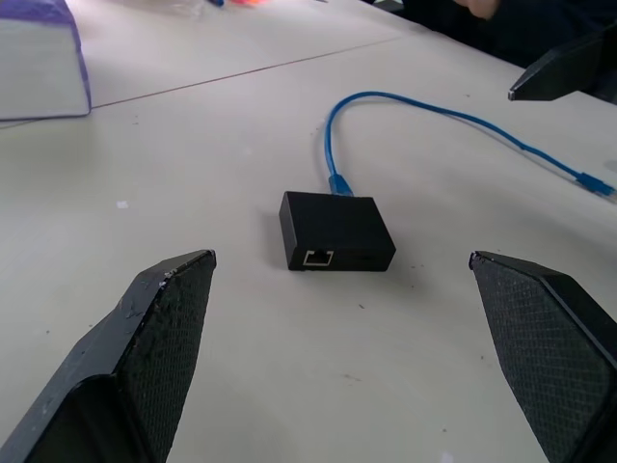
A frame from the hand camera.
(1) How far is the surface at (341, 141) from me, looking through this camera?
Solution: About 26.8 cm
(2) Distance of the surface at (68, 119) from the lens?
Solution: About 21.5 cm
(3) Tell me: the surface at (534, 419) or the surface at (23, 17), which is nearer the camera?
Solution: The surface at (534, 419)
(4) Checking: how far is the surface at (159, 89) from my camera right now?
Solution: About 26.1 cm
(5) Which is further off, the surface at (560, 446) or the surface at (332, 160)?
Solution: The surface at (332, 160)
